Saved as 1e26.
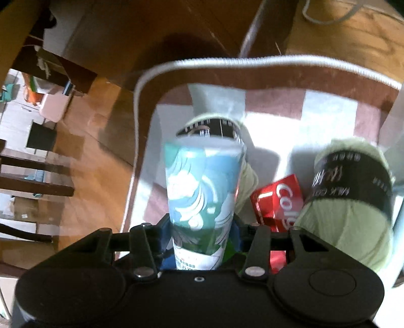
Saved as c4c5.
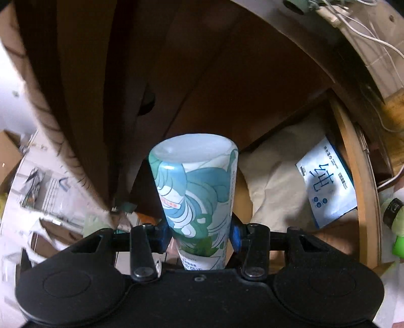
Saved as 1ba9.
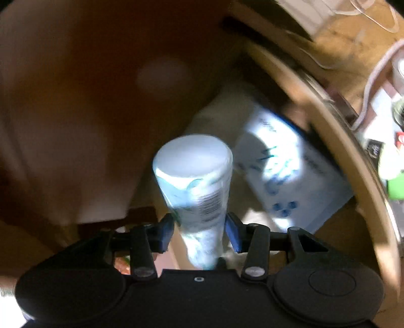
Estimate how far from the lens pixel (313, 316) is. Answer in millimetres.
35
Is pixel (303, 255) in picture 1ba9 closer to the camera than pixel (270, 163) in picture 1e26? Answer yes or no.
Yes.
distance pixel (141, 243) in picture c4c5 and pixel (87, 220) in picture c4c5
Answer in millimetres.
1459
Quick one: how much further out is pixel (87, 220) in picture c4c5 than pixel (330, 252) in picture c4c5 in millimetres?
1192
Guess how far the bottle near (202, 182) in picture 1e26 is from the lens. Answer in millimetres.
91
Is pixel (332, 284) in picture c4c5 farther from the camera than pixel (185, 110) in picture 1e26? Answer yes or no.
No.
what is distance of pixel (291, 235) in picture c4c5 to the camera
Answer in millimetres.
84
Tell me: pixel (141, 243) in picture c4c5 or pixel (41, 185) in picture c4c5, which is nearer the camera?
pixel (141, 243) in picture c4c5
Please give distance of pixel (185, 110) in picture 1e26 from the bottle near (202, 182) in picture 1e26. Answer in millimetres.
167
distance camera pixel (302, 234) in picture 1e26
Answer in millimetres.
84
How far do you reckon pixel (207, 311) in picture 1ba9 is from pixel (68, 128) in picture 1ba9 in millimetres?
191
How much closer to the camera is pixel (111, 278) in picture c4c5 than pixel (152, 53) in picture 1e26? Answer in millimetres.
137
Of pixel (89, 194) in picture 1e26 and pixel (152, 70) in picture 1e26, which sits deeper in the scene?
pixel (89, 194) in picture 1e26
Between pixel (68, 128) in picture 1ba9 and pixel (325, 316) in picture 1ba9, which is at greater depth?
pixel (68, 128) in picture 1ba9
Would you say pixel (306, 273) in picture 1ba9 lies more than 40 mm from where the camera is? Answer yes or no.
Yes.
